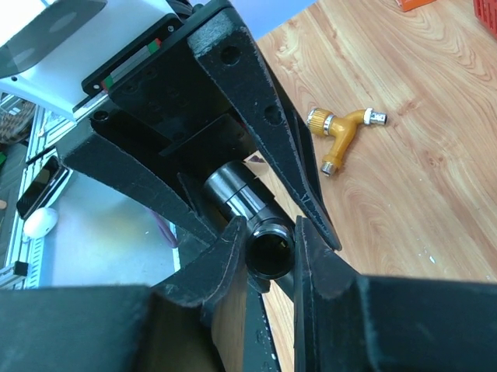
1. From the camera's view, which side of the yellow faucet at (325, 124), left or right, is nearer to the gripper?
left
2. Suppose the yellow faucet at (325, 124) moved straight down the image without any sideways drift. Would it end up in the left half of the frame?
no
